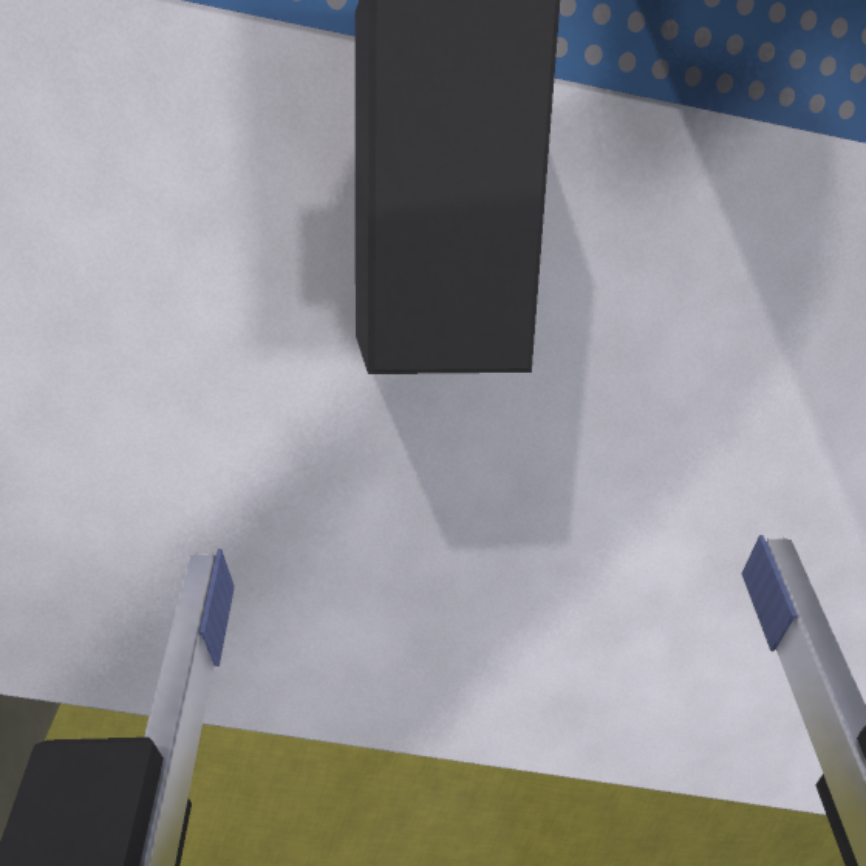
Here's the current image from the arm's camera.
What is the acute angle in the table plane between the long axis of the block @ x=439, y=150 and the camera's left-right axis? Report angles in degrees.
~88°

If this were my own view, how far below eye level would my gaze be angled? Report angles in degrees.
~68°

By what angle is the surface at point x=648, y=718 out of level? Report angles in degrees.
~0°

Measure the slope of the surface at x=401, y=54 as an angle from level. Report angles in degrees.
~0°

